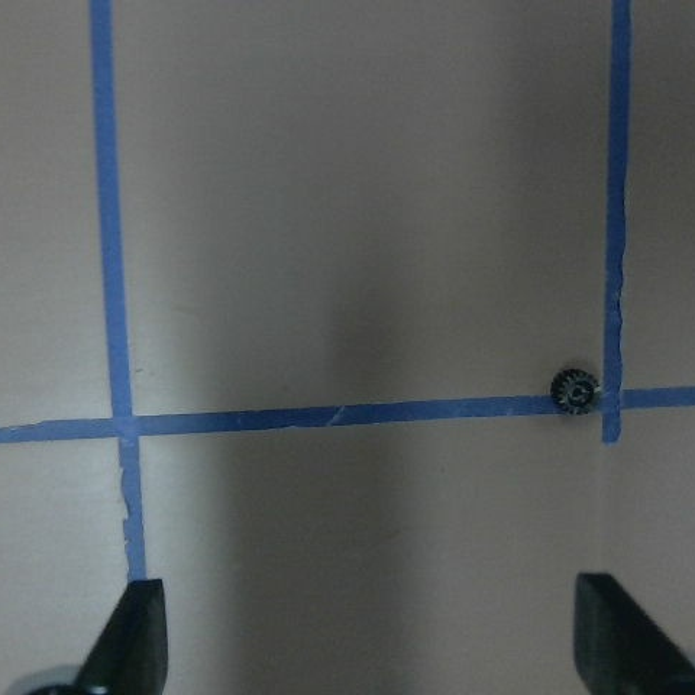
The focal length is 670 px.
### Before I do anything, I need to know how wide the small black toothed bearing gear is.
about 0.024 m

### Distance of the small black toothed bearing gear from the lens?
about 0.331 m

